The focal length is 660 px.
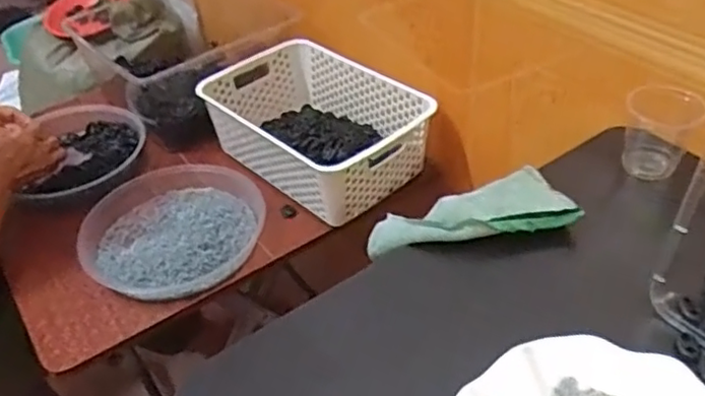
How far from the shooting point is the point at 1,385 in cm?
93.8

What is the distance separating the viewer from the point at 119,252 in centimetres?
86.5

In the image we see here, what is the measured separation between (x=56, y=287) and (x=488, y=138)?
0.578 meters

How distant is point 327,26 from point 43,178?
1.737ft

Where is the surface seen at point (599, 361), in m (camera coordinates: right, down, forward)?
(0.155, 0.103, 0.410)

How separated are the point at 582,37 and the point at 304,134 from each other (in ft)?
1.412

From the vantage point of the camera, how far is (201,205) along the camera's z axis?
90.3 centimetres

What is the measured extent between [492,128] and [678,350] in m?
0.426

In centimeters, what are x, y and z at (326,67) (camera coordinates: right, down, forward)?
(-4.1, -20.6, 103.4)

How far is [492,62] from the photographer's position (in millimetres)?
785

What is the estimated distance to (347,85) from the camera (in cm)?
101.7

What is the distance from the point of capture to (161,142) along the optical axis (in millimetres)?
1025

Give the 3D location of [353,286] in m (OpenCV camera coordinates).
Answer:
(0.000, 0.068, 0.503)

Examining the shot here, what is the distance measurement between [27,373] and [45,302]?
8.69 inches

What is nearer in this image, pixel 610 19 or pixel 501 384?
pixel 501 384

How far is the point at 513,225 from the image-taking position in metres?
0.529

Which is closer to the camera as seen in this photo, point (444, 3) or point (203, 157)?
point (444, 3)

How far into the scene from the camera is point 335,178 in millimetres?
805

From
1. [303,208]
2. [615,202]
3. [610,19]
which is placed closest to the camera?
[615,202]

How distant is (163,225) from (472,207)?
50.1 centimetres

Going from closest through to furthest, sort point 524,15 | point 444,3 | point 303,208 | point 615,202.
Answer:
point 615,202
point 524,15
point 444,3
point 303,208

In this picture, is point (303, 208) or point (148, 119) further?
point (148, 119)

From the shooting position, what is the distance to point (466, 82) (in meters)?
0.844
